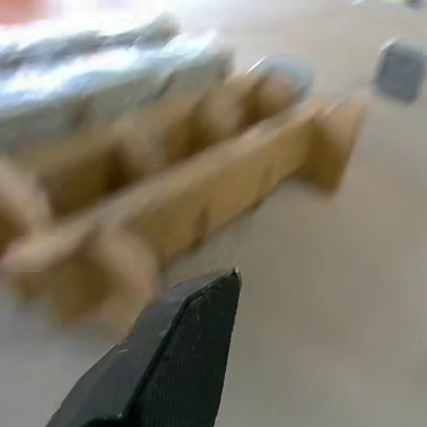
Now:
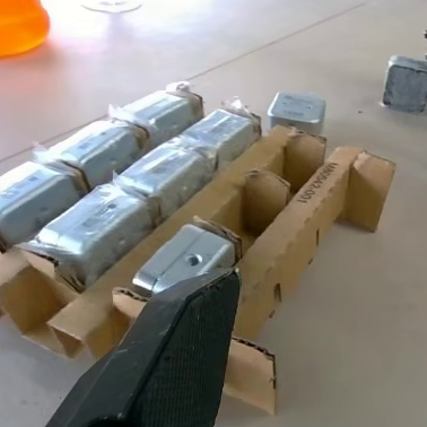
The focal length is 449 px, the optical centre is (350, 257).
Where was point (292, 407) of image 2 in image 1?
hidden
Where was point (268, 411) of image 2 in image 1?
hidden
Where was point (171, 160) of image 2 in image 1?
[111, 70]
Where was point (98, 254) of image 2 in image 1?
out of view
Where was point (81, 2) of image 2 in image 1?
out of view
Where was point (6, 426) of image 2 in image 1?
out of view
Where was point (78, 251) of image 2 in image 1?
out of view
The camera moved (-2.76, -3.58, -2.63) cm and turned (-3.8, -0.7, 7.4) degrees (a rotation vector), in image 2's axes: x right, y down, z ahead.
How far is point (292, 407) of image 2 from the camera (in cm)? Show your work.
Match in image 1: hidden, so can't triangulate
Depth by eye ≈ 19.0 cm
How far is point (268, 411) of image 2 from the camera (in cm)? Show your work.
Match in image 1: hidden, so can't triangulate
Depth by eye ≈ 18.7 cm
